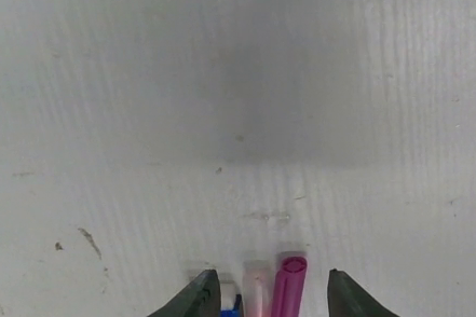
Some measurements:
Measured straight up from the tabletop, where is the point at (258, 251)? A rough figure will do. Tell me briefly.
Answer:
Its height is 0cm.
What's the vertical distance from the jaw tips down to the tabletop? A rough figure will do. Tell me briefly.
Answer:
The drop is 6cm.
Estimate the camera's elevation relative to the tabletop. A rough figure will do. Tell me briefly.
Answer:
The camera is at 18cm.
